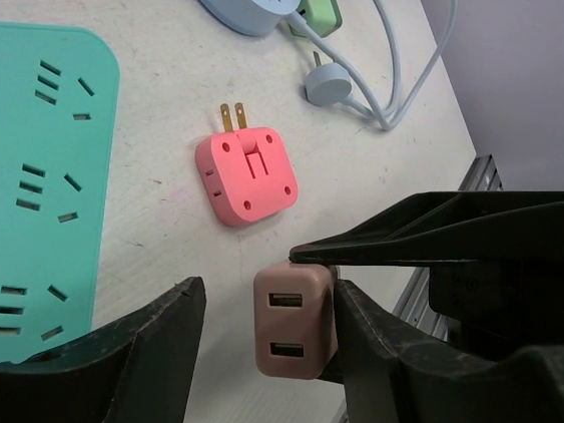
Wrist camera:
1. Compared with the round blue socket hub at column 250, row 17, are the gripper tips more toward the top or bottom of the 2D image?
bottom
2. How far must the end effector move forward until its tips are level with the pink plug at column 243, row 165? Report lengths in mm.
104 mm
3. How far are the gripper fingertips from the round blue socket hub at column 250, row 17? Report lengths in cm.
20.5 cm
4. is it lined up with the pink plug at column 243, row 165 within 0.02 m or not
no
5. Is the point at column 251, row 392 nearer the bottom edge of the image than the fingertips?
yes
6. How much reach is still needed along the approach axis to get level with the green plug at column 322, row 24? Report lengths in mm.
264 mm
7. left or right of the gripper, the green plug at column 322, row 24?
right
